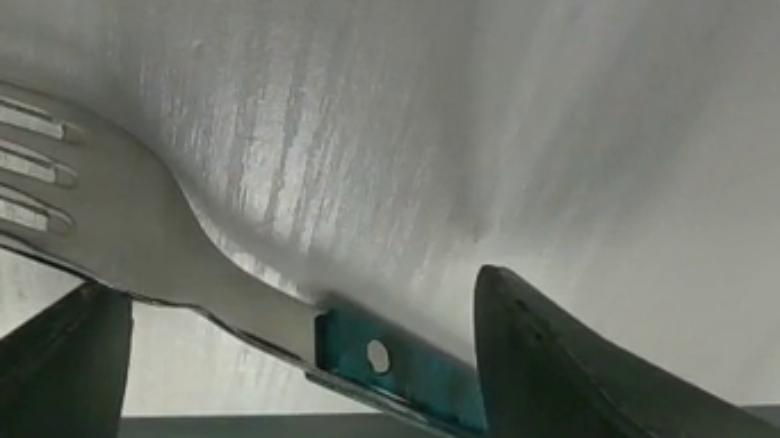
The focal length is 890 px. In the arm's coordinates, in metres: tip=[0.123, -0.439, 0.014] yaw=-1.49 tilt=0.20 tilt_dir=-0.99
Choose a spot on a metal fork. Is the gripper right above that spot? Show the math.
Metal fork: at (122, 226)
Going straight down, the gripper lands at: (298, 287)
Error right in the picture: about -0.026 m
Error up in the picture: about 0.022 m
Picture right, in the arm's axes = (cos(yaw), sin(yaw)) = (cos(-1.49), sin(-1.49)) = (0.081, -0.997)
Picture up, in the arm's axes = (-sin(yaw), cos(yaw)) = (0.997, 0.081)
Move = error right * picture right + error up * picture up = -0.026 * (0.081, -0.997) + 0.022 * (0.997, 0.081) = (0.020, 0.028) m
Target = tip + move = (0.123, -0.439) + (0.020, 0.028) = (0.143, -0.411) m
Distance to move = sqrt(0.020^2 + 0.028^2) = 0.034 m
Lined up (within 0.02 m)? 0.034 >= 0.02, so no
